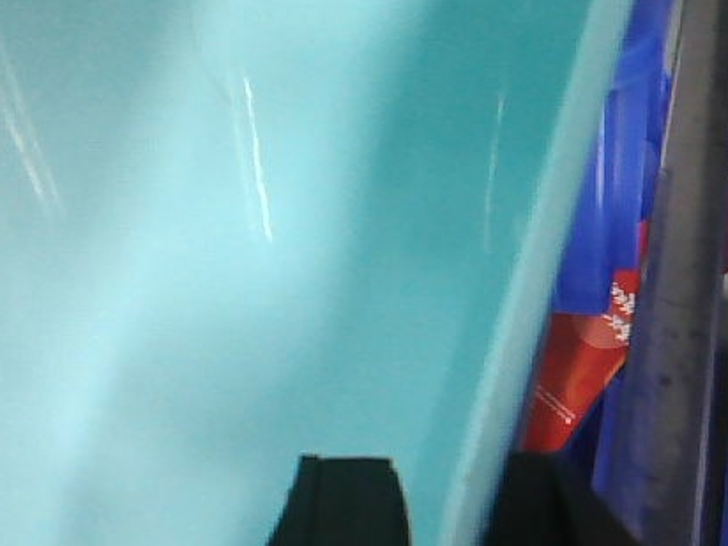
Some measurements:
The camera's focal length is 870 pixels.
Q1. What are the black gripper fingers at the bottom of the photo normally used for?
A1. Grasping and holding objects

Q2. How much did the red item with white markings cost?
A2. The photo doesn't show what the red item cost, so I can't tell.

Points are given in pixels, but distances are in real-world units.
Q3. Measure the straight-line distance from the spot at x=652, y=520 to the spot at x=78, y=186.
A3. Around 23.9 centimetres, point to point.

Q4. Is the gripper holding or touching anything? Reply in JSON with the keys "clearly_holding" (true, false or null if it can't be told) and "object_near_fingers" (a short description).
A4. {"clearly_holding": null, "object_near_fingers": "smooth, shiny light teal object"}

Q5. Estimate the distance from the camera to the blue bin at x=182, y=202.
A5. Roughly 22.5 centimetres from the viewpoint.

